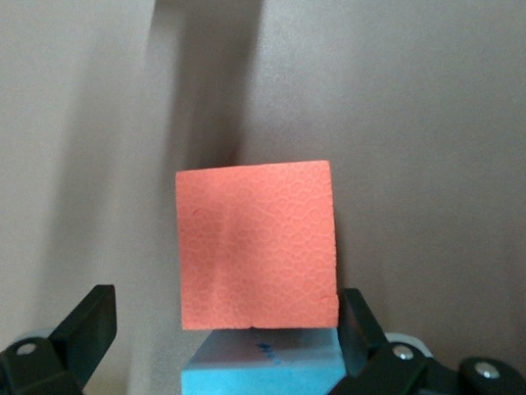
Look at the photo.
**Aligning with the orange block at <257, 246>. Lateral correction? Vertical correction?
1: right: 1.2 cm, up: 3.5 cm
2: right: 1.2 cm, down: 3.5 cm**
1

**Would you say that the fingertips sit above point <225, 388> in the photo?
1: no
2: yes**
2

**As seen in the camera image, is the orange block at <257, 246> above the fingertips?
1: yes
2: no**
1

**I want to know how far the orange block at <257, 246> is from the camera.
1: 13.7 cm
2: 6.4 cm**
1

